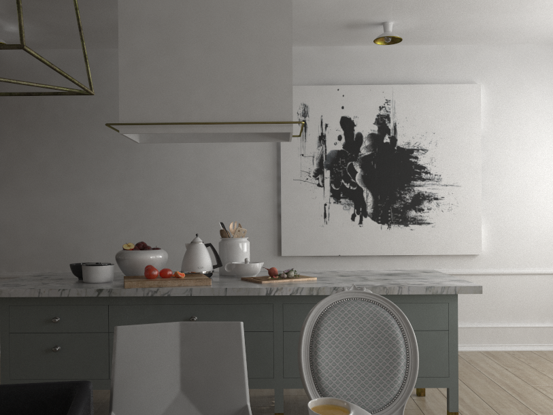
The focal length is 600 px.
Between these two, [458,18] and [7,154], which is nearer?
[458,18]

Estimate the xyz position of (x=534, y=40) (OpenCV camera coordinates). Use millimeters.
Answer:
(1960, -1269, 4633)

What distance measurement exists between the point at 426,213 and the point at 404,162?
430 millimetres

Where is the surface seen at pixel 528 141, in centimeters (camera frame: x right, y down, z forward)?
(195, -51, 471)

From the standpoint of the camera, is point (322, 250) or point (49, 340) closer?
point (49, 340)

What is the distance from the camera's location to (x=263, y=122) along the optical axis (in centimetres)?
307

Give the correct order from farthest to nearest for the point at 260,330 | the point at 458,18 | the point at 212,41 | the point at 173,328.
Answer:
1. the point at 458,18
2. the point at 212,41
3. the point at 260,330
4. the point at 173,328

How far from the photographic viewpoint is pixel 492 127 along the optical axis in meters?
4.71

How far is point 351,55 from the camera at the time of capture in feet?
15.5

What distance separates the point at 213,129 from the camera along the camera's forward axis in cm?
313

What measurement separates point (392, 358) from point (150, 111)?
6.33ft

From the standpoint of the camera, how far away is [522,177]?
471cm

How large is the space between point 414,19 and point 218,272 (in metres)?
2.16

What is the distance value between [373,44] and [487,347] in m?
2.51

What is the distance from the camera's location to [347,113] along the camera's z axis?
184 inches

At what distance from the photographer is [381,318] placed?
1808 millimetres

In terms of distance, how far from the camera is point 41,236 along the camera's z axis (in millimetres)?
4711

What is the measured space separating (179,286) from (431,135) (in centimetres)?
267

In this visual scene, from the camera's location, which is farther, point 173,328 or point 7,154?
point 7,154

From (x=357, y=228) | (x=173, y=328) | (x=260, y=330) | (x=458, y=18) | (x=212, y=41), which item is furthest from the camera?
(x=357, y=228)

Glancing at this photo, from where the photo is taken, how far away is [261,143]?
4719mm

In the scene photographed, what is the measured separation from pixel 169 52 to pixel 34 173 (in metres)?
2.14

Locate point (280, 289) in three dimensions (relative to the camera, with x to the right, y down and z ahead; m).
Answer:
(0.02, 0.37, 2.75)
